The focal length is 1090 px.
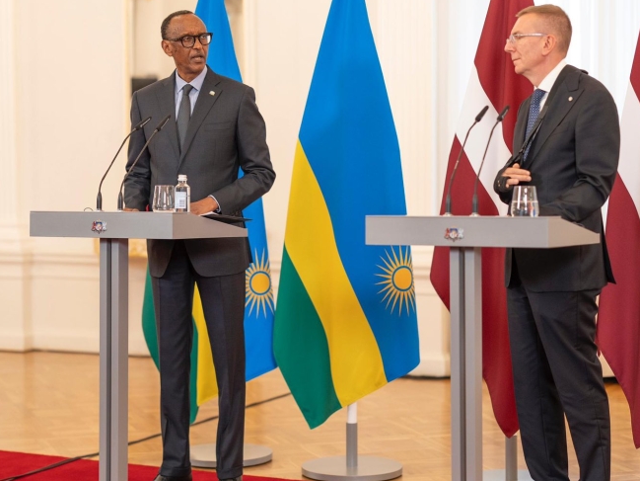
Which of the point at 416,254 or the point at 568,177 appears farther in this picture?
the point at 416,254

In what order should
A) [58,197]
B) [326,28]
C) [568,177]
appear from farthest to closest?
[58,197]
[326,28]
[568,177]

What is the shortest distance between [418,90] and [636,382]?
3211 mm

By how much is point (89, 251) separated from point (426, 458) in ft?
12.6

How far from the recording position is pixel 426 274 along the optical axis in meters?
6.71

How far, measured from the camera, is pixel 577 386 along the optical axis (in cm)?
338

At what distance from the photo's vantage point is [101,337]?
342 cm

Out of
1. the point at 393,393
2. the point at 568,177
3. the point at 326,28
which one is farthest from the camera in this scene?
the point at 393,393

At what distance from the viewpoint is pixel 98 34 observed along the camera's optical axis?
7748mm

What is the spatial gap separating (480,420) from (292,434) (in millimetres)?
2386

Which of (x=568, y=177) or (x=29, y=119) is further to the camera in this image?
(x=29, y=119)

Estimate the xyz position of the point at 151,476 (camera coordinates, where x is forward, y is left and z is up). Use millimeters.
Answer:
(4295, 659, -920)

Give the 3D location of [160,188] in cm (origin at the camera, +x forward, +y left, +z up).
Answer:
(333, 49, 16)

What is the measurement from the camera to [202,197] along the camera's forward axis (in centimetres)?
381

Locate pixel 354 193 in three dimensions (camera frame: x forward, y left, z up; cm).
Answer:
(450, -14, 20)

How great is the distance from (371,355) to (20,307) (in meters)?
4.14

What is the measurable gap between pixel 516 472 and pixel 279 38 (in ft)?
12.9

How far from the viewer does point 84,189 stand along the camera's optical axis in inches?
308

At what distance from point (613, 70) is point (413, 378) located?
2.24 metres

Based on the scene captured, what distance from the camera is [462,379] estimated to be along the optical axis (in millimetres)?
2999

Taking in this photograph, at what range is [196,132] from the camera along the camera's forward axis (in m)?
3.82

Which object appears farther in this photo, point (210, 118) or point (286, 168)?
point (286, 168)

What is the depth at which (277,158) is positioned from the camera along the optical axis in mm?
7302
